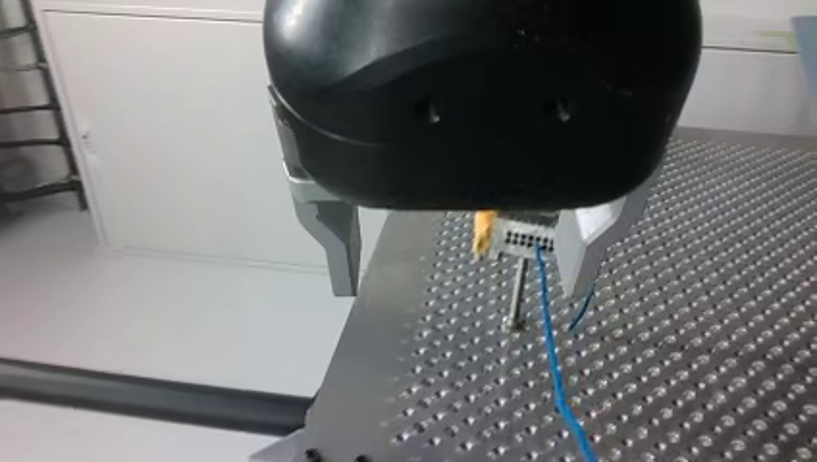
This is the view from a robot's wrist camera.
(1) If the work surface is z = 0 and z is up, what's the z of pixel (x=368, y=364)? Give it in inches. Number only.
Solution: 0.0
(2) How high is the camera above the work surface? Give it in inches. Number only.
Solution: 11.6
